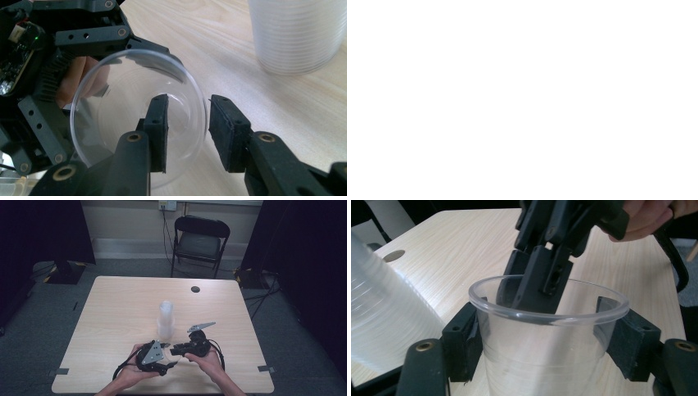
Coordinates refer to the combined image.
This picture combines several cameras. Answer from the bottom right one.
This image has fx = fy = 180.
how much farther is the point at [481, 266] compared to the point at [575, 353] Approx. 23.9 cm
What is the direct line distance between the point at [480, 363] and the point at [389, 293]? Approx. 10.3 cm
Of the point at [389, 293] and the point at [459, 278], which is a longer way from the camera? The point at [459, 278]
